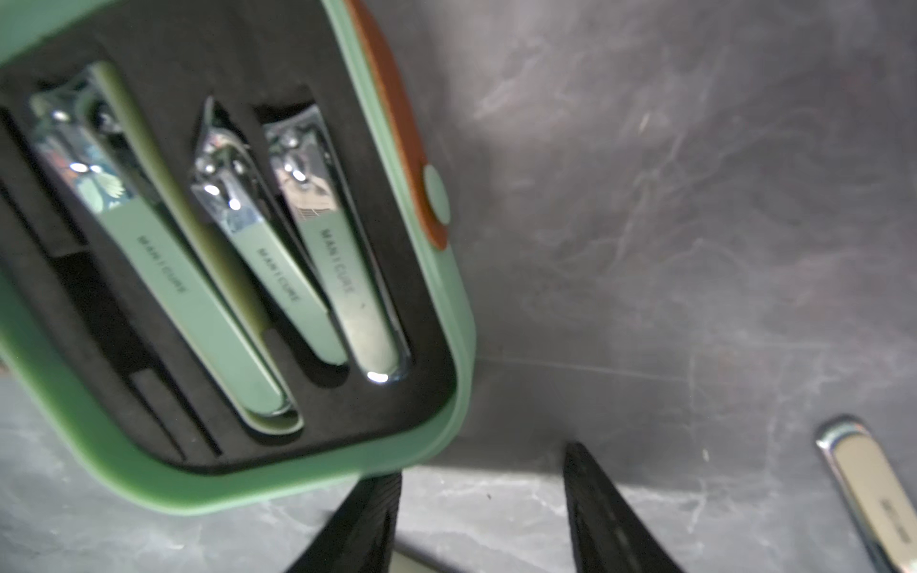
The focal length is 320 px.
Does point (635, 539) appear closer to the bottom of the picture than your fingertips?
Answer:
yes
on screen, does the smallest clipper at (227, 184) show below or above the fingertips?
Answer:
above
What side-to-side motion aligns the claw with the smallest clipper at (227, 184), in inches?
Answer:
left by 1.9 inches
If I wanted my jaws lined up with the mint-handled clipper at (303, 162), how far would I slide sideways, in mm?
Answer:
left by 33 millimetres
